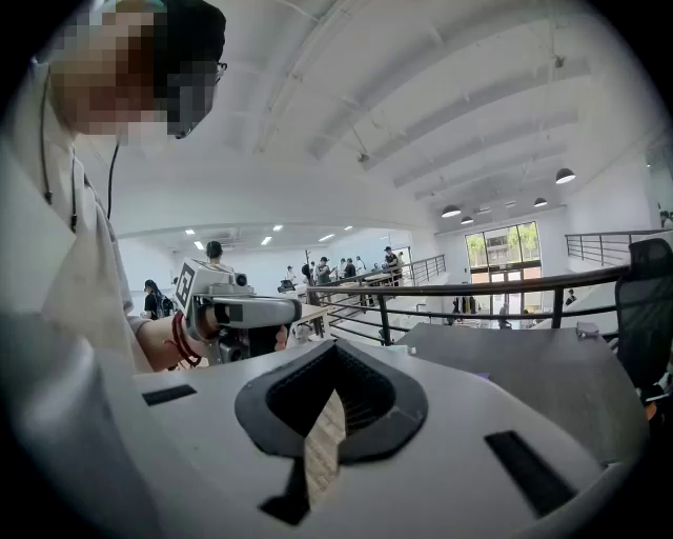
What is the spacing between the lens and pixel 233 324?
0.570 feet

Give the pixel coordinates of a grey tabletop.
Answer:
(526,359)

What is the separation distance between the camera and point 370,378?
0.245 ft

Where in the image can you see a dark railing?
[473, 290]
